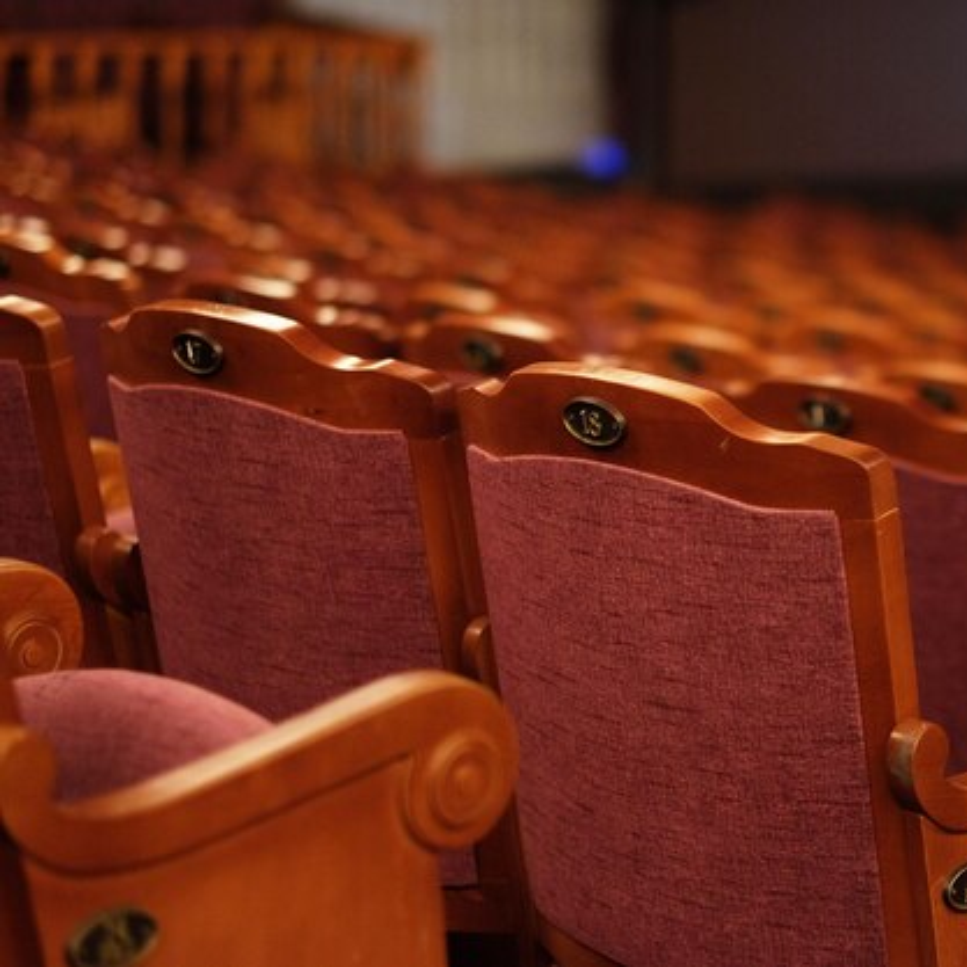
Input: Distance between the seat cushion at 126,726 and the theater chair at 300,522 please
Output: around 0.59 m
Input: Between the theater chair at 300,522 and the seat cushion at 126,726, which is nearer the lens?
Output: the seat cushion
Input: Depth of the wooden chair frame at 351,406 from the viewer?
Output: around 3.12 m
